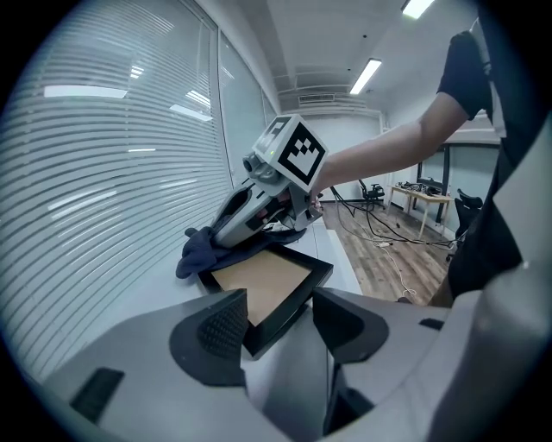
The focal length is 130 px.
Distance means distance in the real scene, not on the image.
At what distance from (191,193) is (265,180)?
47.7cm

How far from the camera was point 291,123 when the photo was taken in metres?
0.108

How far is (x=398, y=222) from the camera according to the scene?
1.883 m

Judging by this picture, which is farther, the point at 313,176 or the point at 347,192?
the point at 347,192

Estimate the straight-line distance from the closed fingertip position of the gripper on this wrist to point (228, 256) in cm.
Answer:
9.3

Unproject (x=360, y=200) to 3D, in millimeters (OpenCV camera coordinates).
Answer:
(2062, -538, 2929)

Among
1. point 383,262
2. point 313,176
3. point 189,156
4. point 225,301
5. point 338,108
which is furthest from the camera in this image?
point 338,108

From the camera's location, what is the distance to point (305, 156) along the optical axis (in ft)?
0.422

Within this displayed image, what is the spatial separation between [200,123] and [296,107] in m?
2.857

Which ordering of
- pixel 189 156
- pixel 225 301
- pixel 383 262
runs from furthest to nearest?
pixel 383 262
pixel 189 156
pixel 225 301

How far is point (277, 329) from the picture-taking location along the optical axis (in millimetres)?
80

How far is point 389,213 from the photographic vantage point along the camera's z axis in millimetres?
2237

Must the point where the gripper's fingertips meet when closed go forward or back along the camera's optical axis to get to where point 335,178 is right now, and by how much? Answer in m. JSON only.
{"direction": "forward", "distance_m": 0.111}

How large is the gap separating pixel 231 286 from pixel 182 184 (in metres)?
0.501

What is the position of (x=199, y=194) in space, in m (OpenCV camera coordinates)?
(-0.347, -0.122, 0.523)

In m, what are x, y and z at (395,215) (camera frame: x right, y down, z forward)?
(2.407, -0.139, 2.130)

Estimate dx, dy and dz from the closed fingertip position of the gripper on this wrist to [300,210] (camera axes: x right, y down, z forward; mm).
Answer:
(21, -68, 52)

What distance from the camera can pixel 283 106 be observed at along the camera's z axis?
2.339 m

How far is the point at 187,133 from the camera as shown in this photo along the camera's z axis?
423mm

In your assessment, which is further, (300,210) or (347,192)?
(347,192)

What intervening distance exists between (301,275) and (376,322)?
0.260ft

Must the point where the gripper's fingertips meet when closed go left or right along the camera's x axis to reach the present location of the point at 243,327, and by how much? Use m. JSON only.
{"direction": "left", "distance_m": 0.033}

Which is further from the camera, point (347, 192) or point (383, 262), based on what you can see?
point (347, 192)

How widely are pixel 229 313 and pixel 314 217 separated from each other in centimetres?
19.0

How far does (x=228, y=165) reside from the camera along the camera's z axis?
69.1 cm

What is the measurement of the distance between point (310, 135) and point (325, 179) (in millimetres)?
114

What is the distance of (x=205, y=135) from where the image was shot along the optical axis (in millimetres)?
530
